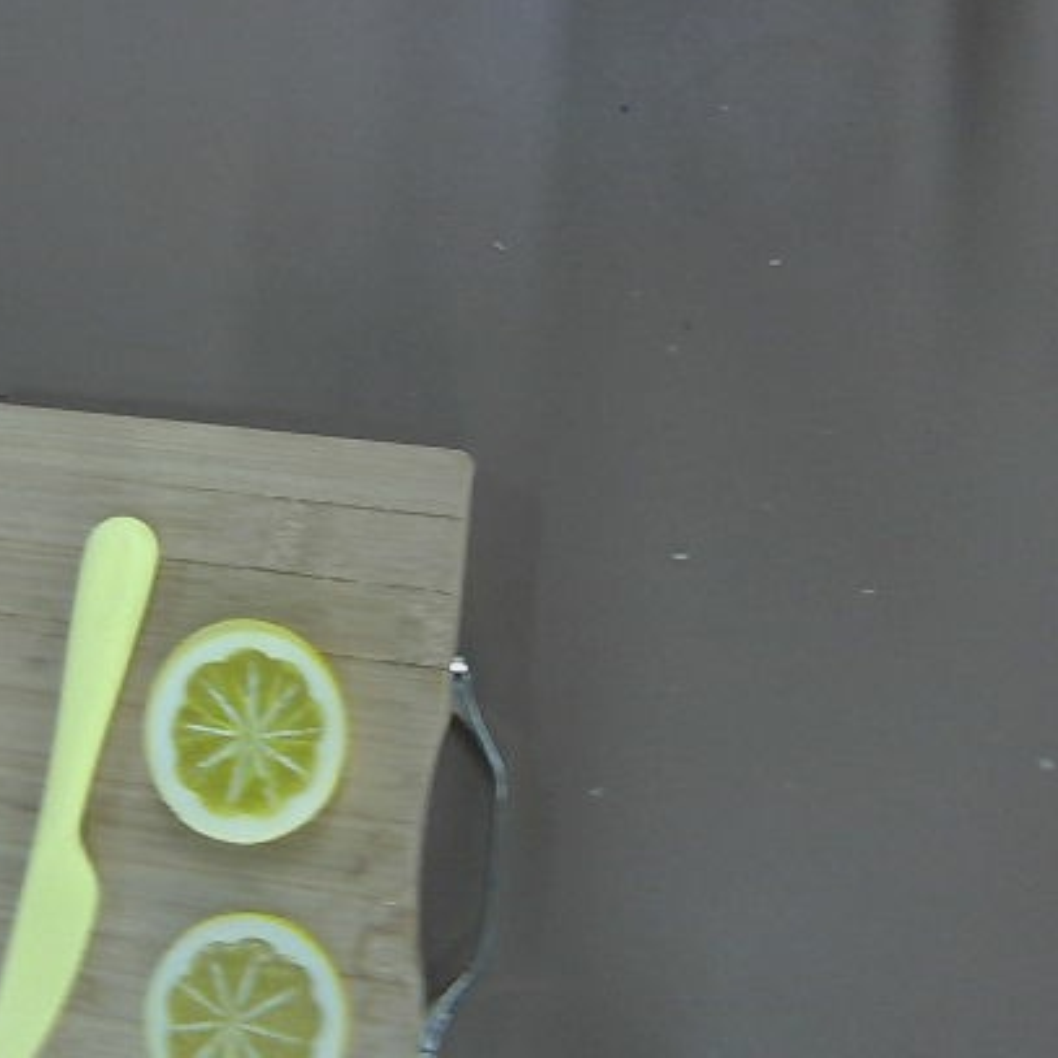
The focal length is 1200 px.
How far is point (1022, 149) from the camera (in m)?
0.363
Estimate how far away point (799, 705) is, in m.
0.350
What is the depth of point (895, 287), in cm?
36.2
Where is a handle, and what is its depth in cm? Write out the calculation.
Position in the image: (118, 557)
Endpoints: (67, 836), (127, 519)
Size in the image = √((127 - 67)² + (836 - 519)²) = 323 px
Physical size ≈ 9.6 cm
Depth = focal length × physical size / size in the image = 1200 × 9.6 / 323 = 35.7 cm
